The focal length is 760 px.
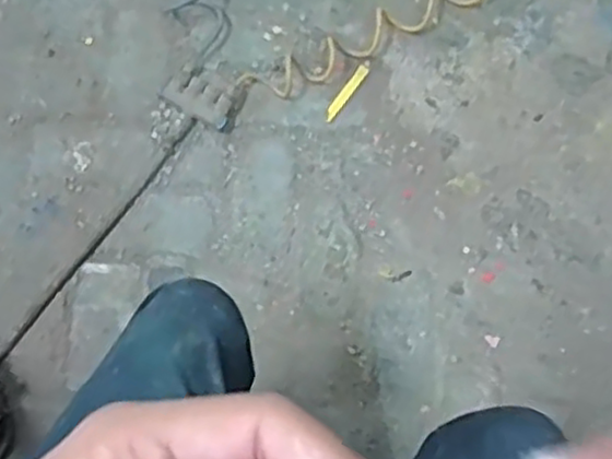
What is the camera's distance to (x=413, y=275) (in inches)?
46.71

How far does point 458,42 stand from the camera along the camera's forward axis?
130.3 centimetres

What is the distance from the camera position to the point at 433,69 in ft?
4.215

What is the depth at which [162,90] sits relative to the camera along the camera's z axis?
1.236m

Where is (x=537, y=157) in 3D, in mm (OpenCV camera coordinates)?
(378, -117, 1255)

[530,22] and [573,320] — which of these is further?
[530,22]

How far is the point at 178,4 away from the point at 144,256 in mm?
432

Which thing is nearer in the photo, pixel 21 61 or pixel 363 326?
pixel 363 326

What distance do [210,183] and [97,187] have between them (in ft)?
0.586

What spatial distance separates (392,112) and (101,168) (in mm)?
485

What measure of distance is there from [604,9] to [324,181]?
22.73 inches

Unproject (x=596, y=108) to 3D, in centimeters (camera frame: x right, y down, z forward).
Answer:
(48.5, -20.2, 128.9)

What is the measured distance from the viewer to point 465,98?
1.278 meters

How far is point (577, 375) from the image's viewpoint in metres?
1.160

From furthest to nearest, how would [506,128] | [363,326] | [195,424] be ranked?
[506,128]
[363,326]
[195,424]

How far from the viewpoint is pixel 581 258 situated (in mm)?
1212

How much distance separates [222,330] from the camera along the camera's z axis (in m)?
0.656

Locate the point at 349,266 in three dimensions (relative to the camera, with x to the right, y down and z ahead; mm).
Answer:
(67, 57, 1180)

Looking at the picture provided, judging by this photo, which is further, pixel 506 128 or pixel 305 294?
pixel 506 128

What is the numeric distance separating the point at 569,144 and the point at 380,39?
14.07 inches

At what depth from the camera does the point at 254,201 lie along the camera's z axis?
3.950 feet

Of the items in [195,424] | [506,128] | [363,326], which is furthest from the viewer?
[506,128]

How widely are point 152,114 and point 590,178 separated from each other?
0.722 metres
